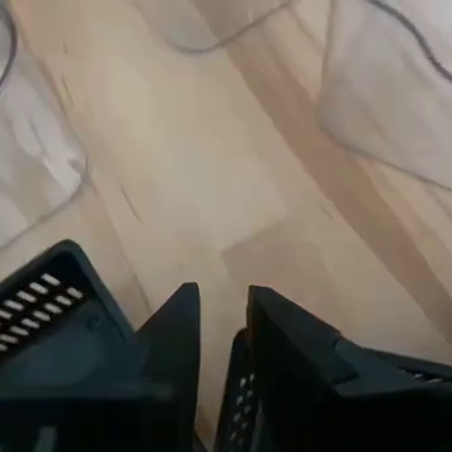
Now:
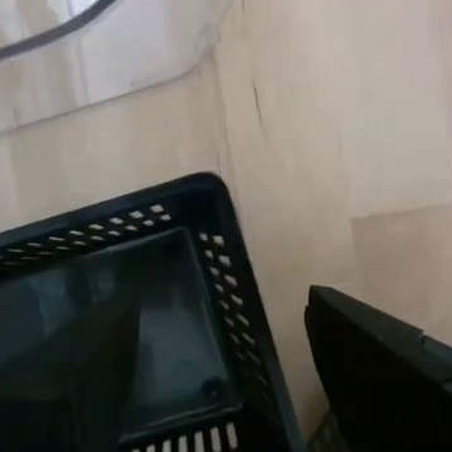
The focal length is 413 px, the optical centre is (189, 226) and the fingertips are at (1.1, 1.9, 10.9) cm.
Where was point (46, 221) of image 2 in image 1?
out of view
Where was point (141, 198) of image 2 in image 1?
[26, 271]
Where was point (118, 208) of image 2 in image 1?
[11, 284]
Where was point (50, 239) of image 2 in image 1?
out of view
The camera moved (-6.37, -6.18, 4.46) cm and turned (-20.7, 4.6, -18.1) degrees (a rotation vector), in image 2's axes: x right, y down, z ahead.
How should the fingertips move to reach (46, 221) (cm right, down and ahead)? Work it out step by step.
Match in image 1: out of view, so can't triangulate
Depth: about 12.4 cm
Right of the camera = (x - centre x) * depth / focal length = (46 - 189) * 12.4 / 413 = -4.3 cm
Down from the camera = (y - centre y) * depth / focal length = (221 - 226) * 12.4 / 413 = -0.2 cm
Offset = (right, down, depth) - fingertips = (-4.3, -0.2, 12.4) - (1.1, 1.9, 10.9) = (-5.4, -2.1, 1.5) cm
Would closing now pinch that exact spot? no
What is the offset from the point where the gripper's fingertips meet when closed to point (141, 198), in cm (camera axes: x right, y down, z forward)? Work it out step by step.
Match in image 1: (26, 271)
Lens distortion: small
Corrected for the turn = (26, 271) rotated by (20.7, -4.6, 18.1) degrees = (-5, 56)
Shift in x = -5 - 141 = -146 px
Pixels from centre = -5 - 189 = -194 px
Depth = (focal length * move right - pixels from centre * move ahead) / shift = (413 * (-6.37) - (-194) * 4.46) / (-146) = (-2630.81 - (-865.24)) / (-146) = -1765.57 / (-146) = 12.1 cm
Right of the camera = (x - centre x) * depth / focal length = (141 - 189) * 12.1 / 413 = -1.4 cm
Down from the camera = (y - centre y) * depth / focal length = (198 - 226) * 12.1 / 413 = -0.8 cm
Offset = (right, down, depth) - fingertips = (-1.4, -0.8, 12.1) - (1.1, 1.9, 10.9) = (-2.5, -2.7, 1.2) cm
Would closing now pinch that exact spot? no
